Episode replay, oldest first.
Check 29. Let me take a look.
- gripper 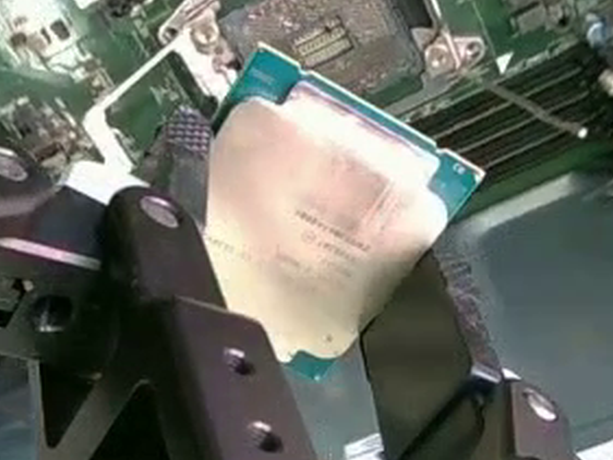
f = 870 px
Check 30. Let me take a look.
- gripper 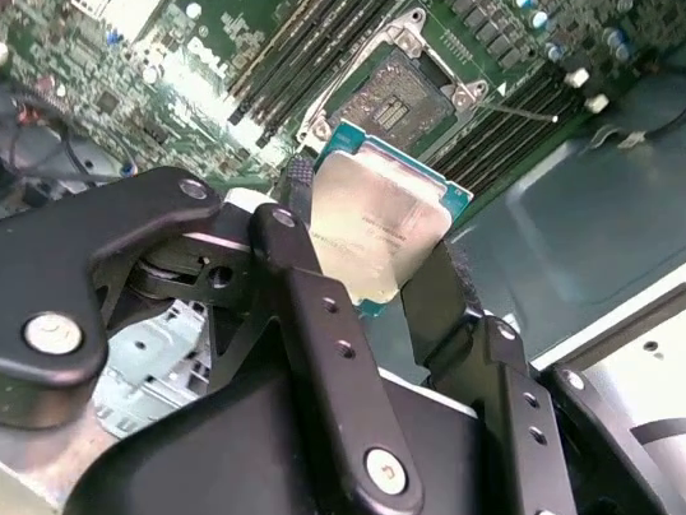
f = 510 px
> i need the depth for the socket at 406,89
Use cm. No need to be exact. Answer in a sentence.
The distance from the camera to the socket at 406,89 comes out to 30 centimetres.
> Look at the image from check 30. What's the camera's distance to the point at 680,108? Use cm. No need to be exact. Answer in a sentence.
The range from the camera to the point at 680,108 is 26 centimetres.
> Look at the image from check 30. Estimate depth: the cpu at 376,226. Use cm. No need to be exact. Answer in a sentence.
The cpu at 376,226 appears at a camera distance of 15 centimetres.
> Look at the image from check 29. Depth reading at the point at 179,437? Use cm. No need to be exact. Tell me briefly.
The point at 179,437 sits 8 centimetres from the camera.
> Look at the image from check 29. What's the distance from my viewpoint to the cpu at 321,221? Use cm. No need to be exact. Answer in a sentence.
Looking through the camera, the cpu at 321,221 is about 15 centimetres away.
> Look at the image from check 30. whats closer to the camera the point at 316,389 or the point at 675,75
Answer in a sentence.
In the depth comparison of the point at 316,389 and the point at 675,75, the closer one is the point at 316,389.
